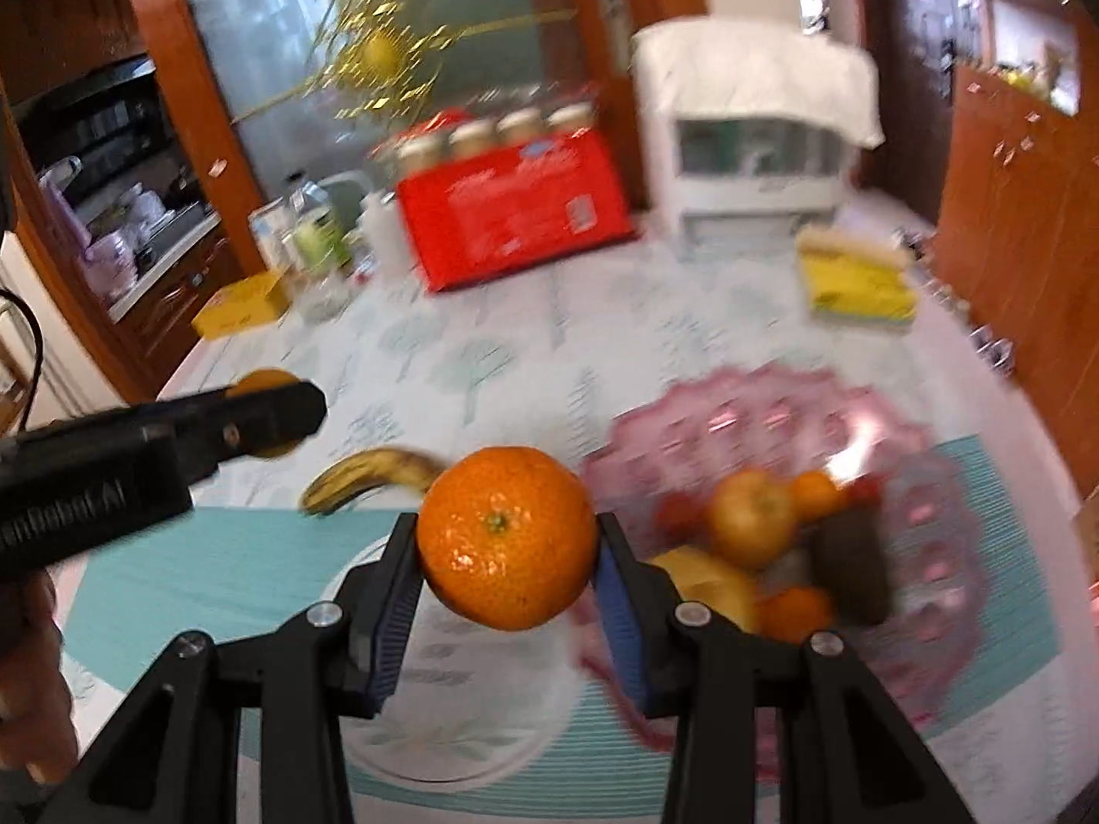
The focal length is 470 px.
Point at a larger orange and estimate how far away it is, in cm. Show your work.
Pixel: (506, 537)
Edges: (417, 539), (596, 539)
Size in the image = 596 − 417 = 179 px
True size ≈ 4.2 cm
Depth = focal length × true size / size in the image = 470 × 4.2 / 179 = 11.0 cm
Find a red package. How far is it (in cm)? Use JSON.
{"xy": [498, 212], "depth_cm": 54.1}
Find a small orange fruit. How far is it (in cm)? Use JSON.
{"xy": [812, 492], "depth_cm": 25.0}
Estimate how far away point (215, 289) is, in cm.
155.4
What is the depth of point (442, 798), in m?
0.204
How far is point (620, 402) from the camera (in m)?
0.401
